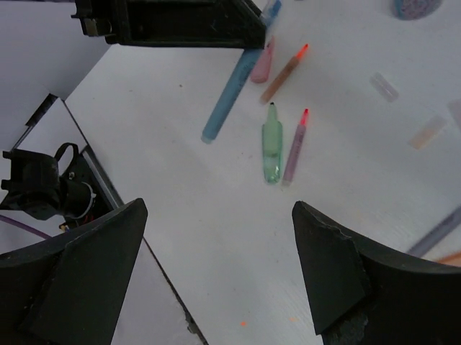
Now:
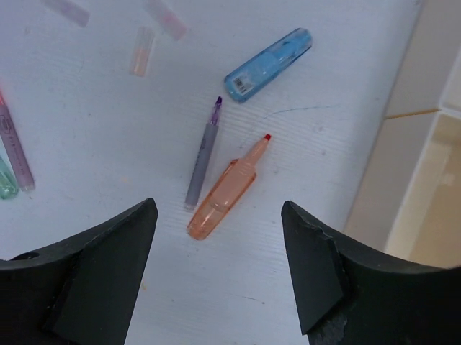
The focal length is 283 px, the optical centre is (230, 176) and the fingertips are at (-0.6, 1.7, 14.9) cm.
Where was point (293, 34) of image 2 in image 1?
out of view
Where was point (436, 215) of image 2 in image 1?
out of view
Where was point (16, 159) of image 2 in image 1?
[293, 161]
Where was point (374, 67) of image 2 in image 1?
out of view
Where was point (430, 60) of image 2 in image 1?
out of view
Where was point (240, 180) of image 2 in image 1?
out of view
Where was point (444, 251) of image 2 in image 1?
out of view
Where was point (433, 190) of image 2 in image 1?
out of view
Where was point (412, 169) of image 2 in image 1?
out of view
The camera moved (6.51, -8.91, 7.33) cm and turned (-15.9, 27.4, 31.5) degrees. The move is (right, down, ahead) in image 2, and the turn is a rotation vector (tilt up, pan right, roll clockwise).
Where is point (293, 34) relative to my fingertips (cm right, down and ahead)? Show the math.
Same point in image 1: out of view, so can't triangulate
Estimated depth ≈ 24.2 cm
Right of the camera ≈ 5.4 cm
Down from the camera ≈ -12.3 cm
Offset = (right, down, depth) − fingertips = (5.4, -12.3, 24.2) − (-0.6, 1.7, 14.9) = (6.0, -14.0, 9.3) cm
Would closing now pinch that exact spot? no
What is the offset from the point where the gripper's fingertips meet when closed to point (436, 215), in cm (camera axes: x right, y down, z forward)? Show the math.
Same point in image 1: out of view, so can't triangulate
Estimated depth ≈ 26.3 cm
Right of the camera ≈ 19.4 cm
Down from the camera ≈ 3.6 cm
Offset = (right, down, depth) − fingertips = (19.4, 3.6, 26.3) − (-0.6, 1.7, 14.9) = (20.0, 1.9, 11.4) cm
Would closing now pinch that exact spot? no
